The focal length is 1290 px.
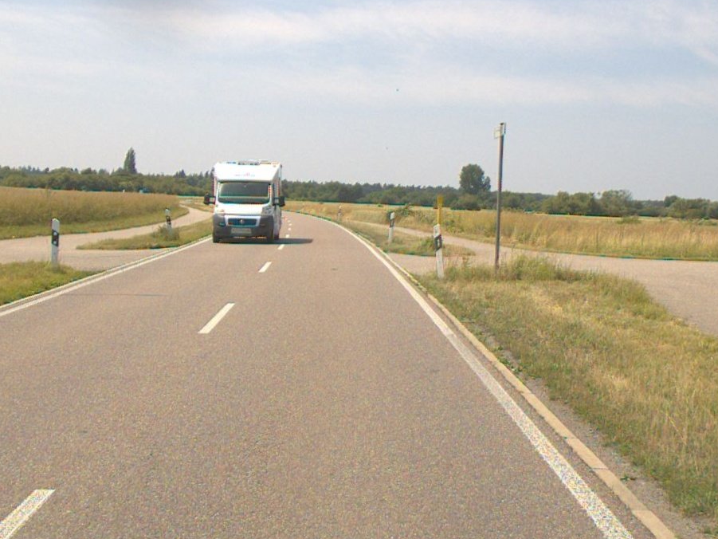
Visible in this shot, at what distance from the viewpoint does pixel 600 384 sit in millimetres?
11019

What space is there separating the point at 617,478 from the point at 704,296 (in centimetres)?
1658

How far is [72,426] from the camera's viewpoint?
28.4ft

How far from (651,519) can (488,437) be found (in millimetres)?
2133

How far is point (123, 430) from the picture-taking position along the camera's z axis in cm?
852

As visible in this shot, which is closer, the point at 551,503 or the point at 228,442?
the point at 551,503

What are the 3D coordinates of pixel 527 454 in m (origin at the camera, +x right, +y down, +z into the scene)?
(1.03, 1.07, 7.89)

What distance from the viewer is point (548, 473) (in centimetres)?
741

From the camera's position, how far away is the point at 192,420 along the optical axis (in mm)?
9003

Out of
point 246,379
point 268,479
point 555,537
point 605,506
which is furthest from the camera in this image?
point 246,379

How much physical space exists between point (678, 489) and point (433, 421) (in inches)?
93.3

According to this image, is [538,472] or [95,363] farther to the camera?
[95,363]

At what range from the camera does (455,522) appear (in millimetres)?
6105

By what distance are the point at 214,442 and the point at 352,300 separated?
11060 millimetres

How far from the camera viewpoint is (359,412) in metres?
9.33

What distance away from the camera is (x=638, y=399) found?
9.90m

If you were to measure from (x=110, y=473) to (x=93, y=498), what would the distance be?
25.2 inches

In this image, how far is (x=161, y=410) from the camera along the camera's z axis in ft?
30.7

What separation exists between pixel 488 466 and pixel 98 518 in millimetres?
2404

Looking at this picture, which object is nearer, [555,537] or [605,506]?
[555,537]

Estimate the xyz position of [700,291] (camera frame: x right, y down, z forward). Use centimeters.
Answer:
(650, 40, 2437)

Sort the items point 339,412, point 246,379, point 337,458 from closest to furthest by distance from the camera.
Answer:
point 337,458 → point 339,412 → point 246,379

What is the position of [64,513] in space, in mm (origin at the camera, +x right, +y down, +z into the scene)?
(-1412, 1114, 6266)
